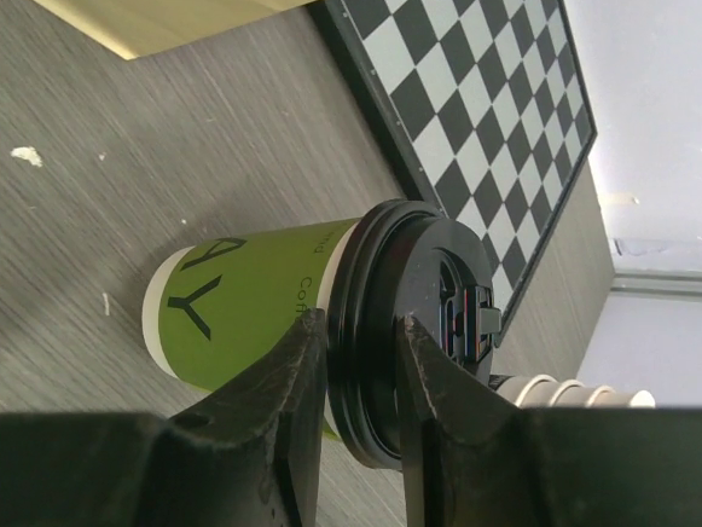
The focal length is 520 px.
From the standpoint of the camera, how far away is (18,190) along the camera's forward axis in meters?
0.200

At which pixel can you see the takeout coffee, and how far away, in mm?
(247, 306), 172 mm

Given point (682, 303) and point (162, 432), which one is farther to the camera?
point (682, 303)

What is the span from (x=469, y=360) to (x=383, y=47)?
0.218 m

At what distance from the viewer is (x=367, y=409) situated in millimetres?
141

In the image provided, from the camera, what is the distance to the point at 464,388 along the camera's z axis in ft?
0.300

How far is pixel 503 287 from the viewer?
0.437 meters

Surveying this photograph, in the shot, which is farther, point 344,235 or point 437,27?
point 437,27

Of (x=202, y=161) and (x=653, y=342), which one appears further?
(x=653, y=342)

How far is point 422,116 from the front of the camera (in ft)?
1.141

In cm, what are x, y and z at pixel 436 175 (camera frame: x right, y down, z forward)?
(6.0, -6.1, 36.1)

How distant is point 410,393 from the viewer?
0.105 m

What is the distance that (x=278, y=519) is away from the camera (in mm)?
80

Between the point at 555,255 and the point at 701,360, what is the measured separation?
0.756 feet

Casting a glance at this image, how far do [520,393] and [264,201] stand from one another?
0.169 meters

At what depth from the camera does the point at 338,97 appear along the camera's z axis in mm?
319

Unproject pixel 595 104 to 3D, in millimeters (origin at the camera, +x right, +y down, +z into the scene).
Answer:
(293, -190, 612)

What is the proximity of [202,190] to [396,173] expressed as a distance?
0.143 m
